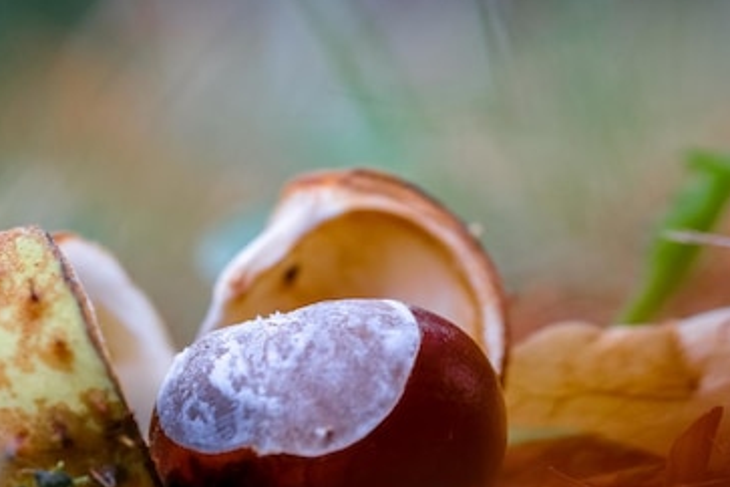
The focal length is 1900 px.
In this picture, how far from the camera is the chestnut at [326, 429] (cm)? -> Its depth is about 16.7 cm.
